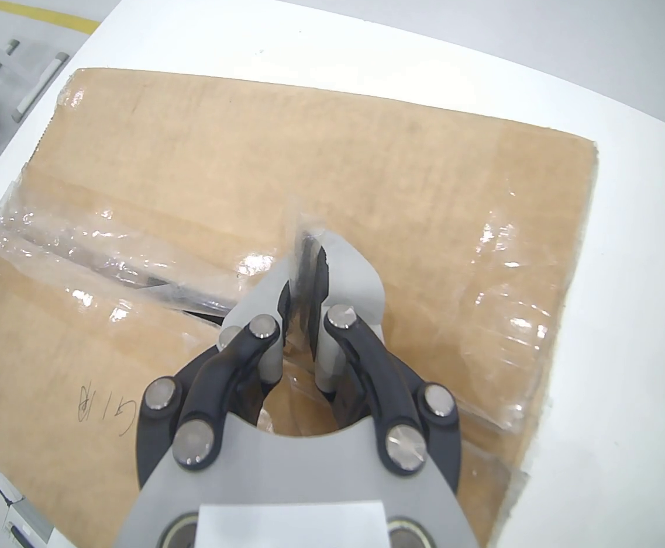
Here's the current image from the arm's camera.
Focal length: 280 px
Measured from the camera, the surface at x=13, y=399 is 131 mm away.
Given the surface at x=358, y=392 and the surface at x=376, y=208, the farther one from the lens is the surface at x=376, y=208.
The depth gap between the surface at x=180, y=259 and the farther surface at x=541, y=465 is 104 mm.
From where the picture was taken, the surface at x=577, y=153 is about 113 mm away.
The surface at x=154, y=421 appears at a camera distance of 63 mm.
